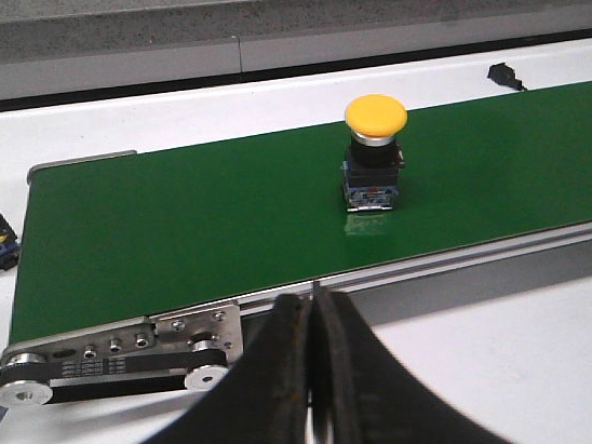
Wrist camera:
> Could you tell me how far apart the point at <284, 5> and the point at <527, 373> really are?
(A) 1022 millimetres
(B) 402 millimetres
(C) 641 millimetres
B
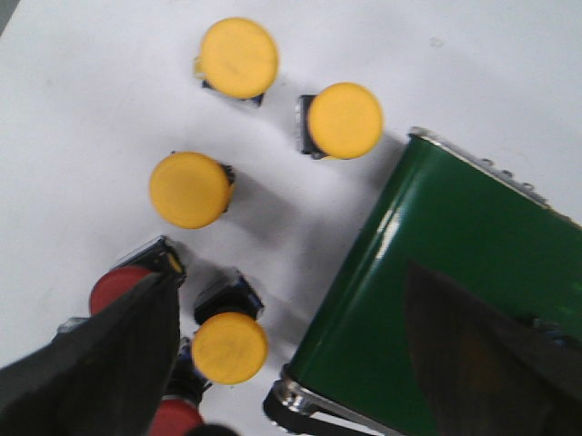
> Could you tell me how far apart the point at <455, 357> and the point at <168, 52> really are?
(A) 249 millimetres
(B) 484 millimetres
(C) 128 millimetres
A
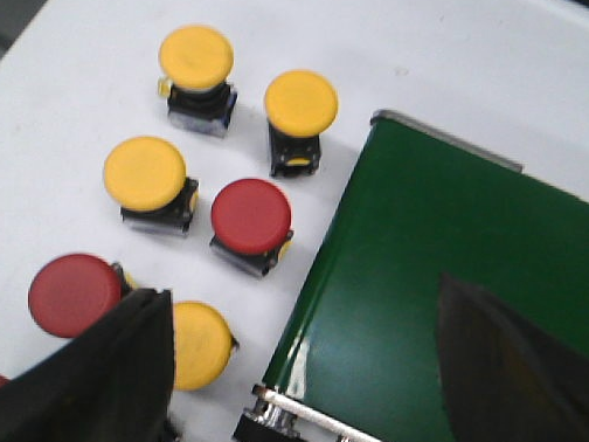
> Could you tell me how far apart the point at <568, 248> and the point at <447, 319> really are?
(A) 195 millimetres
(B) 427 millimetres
A
